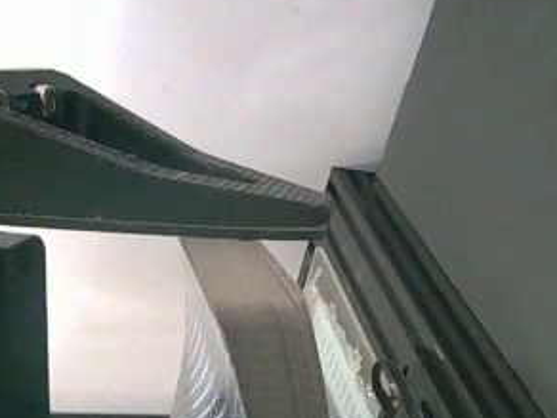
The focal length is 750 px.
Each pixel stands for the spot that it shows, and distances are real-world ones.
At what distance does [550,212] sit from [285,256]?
1.109 ft

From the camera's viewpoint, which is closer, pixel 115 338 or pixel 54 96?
pixel 54 96

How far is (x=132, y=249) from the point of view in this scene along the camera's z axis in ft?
2.013

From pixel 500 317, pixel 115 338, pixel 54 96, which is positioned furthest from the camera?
pixel 115 338

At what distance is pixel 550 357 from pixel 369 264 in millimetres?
202

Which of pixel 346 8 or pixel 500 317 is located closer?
pixel 500 317

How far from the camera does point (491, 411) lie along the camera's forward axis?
364 mm

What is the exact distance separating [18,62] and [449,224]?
31.5cm

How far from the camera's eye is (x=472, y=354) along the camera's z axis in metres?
0.394

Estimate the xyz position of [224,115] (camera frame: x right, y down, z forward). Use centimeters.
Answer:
(-4.1, -7.0, 57.8)

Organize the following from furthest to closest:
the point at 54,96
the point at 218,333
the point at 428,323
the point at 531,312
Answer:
the point at 428,323 → the point at 531,312 → the point at 54,96 → the point at 218,333

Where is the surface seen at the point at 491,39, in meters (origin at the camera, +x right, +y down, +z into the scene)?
(0.118, -0.093, 0.417)

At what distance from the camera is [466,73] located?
43.8cm

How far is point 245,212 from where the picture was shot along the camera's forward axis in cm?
13.2

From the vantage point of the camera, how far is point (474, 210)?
16.26 inches

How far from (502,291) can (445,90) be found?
0.463 ft

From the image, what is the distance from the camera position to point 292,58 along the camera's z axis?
56.5 cm

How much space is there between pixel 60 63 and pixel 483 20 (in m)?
0.290

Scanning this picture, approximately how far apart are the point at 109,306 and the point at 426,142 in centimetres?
31.5

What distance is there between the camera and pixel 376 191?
546 millimetres

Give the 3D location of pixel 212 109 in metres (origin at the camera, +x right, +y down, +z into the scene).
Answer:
(-0.049, -0.074, 0.575)

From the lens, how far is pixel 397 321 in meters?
0.470

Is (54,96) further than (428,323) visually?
No
